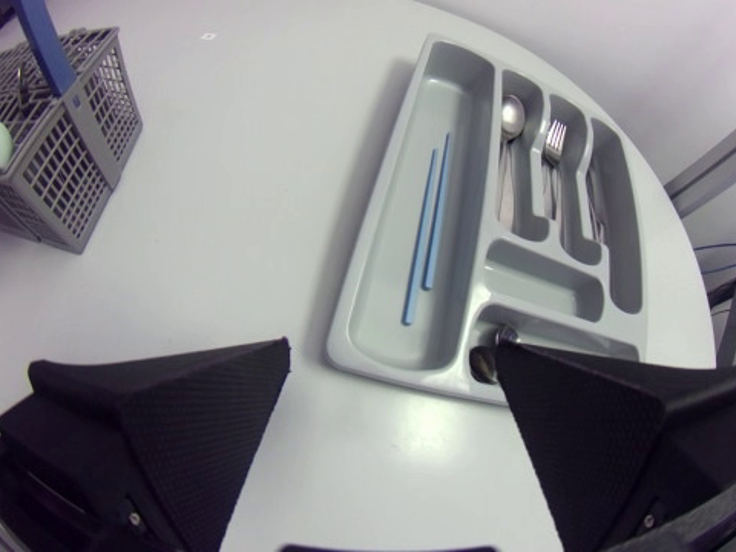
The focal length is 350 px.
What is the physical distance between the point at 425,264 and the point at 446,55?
0.25 m

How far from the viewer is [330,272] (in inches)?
10.29

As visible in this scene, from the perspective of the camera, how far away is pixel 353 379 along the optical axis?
23.7cm

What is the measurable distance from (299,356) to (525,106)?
14.43 inches

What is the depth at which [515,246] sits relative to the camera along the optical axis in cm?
25.2

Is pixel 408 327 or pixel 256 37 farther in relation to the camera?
pixel 256 37

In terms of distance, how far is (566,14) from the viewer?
406mm

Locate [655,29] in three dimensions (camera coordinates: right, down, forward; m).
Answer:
(0.510, -0.442, 0.341)

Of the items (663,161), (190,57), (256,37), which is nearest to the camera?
(190,57)

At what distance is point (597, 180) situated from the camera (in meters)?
0.37

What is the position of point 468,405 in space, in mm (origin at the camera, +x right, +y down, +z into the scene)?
(74, 99, 244)

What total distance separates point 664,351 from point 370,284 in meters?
0.37

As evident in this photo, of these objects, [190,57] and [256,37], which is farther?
[256,37]

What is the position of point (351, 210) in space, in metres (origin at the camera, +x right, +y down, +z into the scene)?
(-0.014, -0.053, 0.284)

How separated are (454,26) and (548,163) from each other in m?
0.29

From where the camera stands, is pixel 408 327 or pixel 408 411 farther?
pixel 408 327

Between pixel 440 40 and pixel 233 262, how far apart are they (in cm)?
31.6

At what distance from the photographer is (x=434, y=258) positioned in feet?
0.91

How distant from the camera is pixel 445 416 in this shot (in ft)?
0.78

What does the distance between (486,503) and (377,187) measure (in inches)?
10.04

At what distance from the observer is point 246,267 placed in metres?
0.25

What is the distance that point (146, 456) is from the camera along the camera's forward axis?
43 millimetres

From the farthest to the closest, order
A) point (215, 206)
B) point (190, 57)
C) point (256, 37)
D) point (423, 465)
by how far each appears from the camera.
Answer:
1. point (256, 37)
2. point (190, 57)
3. point (215, 206)
4. point (423, 465)
